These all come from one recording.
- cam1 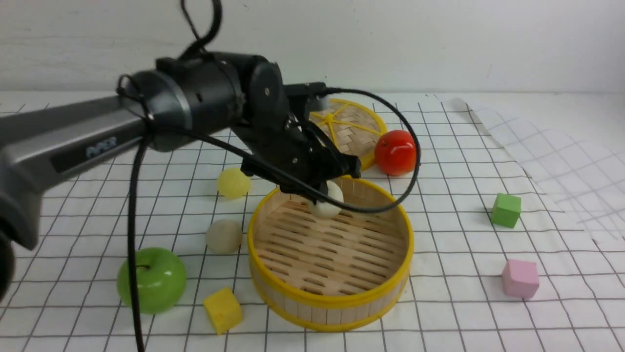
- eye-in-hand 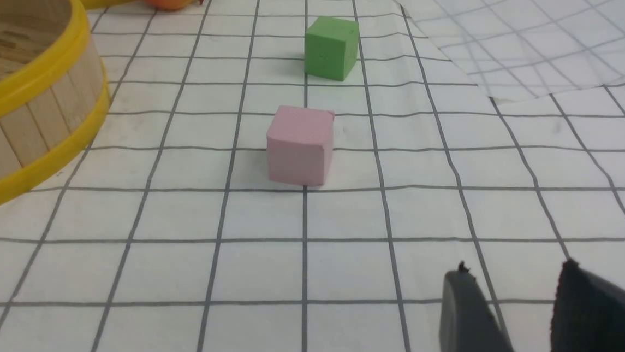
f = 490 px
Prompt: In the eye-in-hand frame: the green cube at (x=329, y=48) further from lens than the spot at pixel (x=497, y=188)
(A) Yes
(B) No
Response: A

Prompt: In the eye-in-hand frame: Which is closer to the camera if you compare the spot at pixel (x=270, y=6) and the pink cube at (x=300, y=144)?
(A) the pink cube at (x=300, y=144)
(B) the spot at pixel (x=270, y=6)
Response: A

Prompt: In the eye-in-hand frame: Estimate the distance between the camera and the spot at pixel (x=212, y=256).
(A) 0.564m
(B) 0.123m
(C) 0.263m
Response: C

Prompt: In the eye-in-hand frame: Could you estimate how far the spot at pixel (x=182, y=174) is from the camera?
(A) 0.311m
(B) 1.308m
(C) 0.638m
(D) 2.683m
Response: A

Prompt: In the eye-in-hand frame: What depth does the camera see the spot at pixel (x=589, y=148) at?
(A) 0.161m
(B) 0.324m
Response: B

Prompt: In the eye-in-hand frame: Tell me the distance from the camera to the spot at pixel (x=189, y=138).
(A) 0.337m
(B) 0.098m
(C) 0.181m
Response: A

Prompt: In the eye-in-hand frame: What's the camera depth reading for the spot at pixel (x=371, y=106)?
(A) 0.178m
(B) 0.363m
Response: B

